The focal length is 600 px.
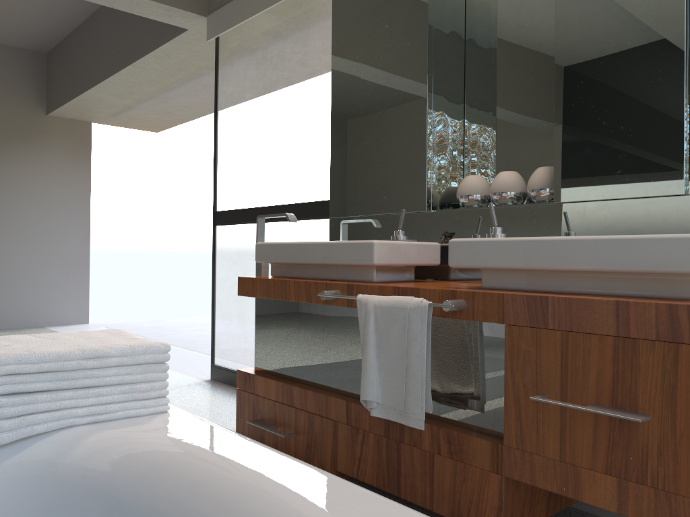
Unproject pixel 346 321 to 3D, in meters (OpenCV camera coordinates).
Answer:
(0.00, 0.24, 2.12)

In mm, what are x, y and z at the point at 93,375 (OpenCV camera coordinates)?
(-432, 212, 1026)

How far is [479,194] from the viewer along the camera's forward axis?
2.26 m

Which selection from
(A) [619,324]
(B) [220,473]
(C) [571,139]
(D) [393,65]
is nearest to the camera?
(B) [220,473]

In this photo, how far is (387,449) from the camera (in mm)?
1888

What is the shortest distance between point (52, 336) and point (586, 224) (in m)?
1.54

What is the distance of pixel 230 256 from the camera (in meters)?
6.21

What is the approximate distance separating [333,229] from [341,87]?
662mm

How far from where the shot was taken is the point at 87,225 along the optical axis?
6.85 metres

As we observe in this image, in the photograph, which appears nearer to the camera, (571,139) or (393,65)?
(571,139)

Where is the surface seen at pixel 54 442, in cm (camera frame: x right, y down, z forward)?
(-47, 31, 97)

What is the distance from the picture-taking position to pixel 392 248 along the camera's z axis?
2.09m

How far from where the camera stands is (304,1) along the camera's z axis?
8141mm

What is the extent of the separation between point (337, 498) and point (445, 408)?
1113mm

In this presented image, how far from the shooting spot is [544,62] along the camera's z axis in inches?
88.5

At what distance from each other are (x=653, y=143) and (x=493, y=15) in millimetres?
998

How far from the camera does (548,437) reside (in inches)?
58.0

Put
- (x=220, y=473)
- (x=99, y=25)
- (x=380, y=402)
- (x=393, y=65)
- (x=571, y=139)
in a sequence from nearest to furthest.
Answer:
(x=220, y=473) → (x=380, y=402) → (x=571, y=139) → (x=393, y=65) → (x=99, y=25)

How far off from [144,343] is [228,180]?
5.40m

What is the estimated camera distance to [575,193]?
6.24 feet

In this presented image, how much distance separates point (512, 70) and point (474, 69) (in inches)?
7.4

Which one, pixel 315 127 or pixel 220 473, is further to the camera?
pixel 315 127

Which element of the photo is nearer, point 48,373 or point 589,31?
point 48,373
